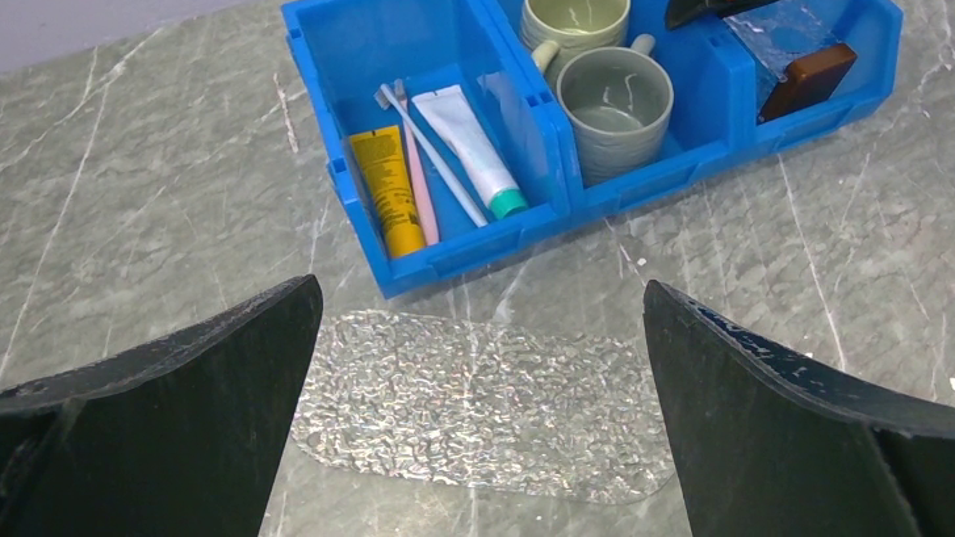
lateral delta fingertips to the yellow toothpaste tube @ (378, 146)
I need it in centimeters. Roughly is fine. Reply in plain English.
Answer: The side-to-side move that centers the gripper on the yellow toothpaste tube @ (378, 146) is 11 cm to the left.
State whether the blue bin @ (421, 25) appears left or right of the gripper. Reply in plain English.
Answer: To center on the blue bin @ (421, 25), the arm must translate left.
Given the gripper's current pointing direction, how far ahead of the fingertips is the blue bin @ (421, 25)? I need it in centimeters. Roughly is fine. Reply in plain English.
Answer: Along the tool axis, the blue bin @ (421, 25) sits beyond the tool tip by 38 cm.
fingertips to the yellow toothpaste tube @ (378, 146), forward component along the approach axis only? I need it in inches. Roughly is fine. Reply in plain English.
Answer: Ignoring sideways offset, the yellow toothpaste tube @ (378, 146) is ahead of the fingertips along the approach axis by 12 in.
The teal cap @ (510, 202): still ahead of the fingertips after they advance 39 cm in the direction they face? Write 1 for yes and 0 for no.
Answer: 0
